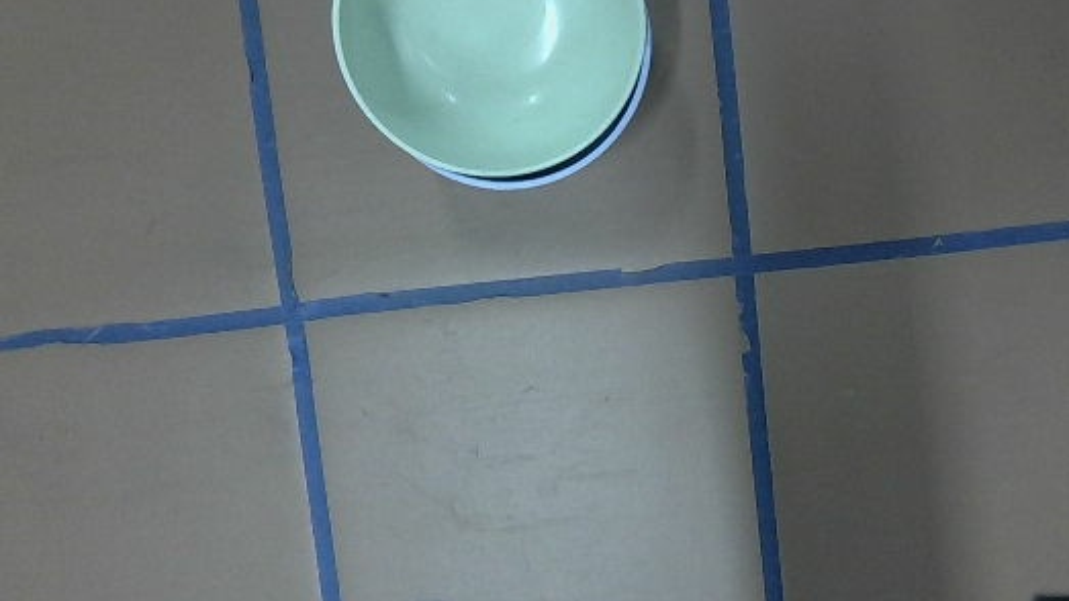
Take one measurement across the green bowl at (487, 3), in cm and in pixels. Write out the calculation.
Real size ≈ 14.1 cm
Opposite edges: (334, 23), (646, 23)
Size in pixels = 646 − 334 = 312 px
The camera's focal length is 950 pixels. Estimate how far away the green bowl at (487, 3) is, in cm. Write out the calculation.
Distance = focal length × real size / size in pixels = 950 × 14.1 / 312 = 42.9 cm
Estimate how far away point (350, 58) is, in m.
0.43
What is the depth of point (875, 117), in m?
0.49
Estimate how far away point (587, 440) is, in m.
0.51
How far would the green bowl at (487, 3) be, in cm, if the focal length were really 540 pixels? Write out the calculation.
Distance = focal length × real size / size in pixels = 540 × 14.1 / 312 = 24.4 cm
